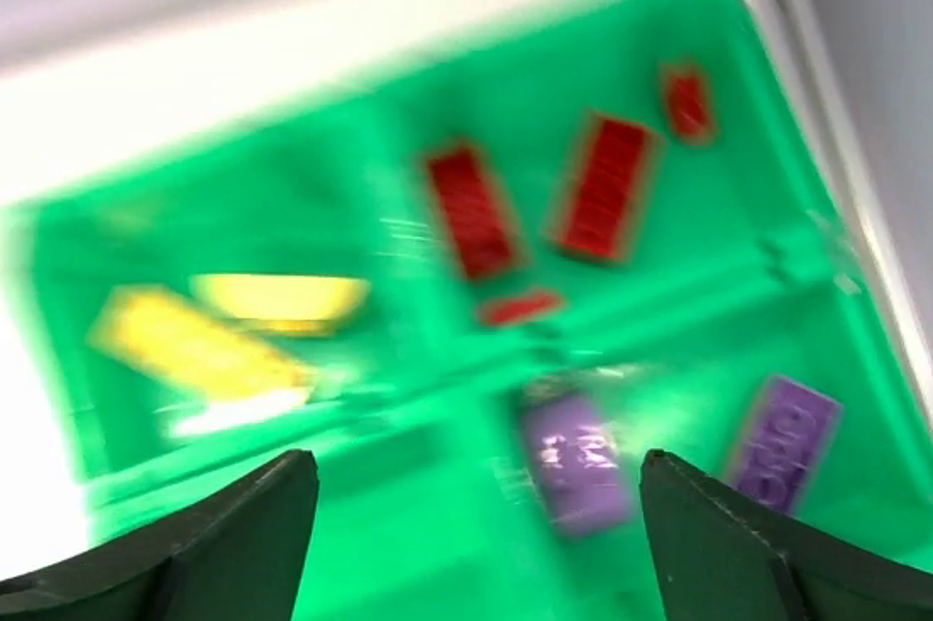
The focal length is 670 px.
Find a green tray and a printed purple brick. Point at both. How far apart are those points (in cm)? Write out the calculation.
Green tray: at (452, 620), depth ≈ 30.0 cm
Printed purple brick: at (788, 439), depth ≈ 28.3 cm
Gap across the image ≈ 16.6 cm
Depth gap = 30.0 − 28.3 = 1.7 cm
Total distance = √(gap across the image² + depth gap²) = √(16.6² + 1.7²) = 16.7 cm
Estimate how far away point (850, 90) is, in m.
0.338
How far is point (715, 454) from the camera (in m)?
0.303
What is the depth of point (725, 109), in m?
0.294
